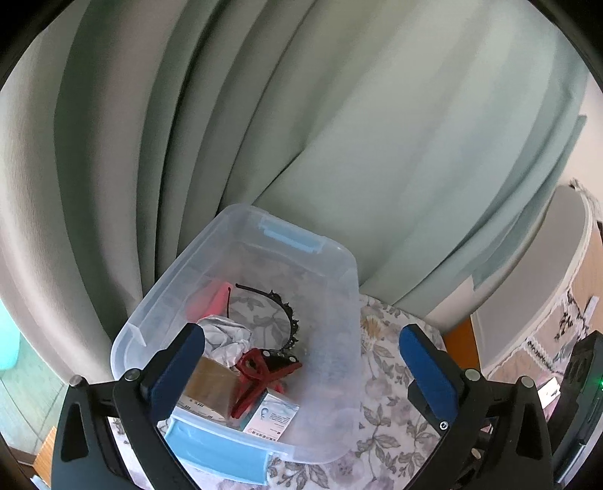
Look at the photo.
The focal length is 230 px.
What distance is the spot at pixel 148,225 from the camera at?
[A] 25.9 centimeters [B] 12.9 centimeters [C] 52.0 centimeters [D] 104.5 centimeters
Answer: A
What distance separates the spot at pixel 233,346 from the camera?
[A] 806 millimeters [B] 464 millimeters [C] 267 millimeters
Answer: C
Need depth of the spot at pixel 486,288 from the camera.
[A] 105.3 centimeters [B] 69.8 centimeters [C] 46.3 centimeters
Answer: C
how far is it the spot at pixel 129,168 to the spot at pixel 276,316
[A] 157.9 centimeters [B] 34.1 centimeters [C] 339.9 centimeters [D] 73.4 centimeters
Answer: B
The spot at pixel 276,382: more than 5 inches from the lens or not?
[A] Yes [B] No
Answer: A
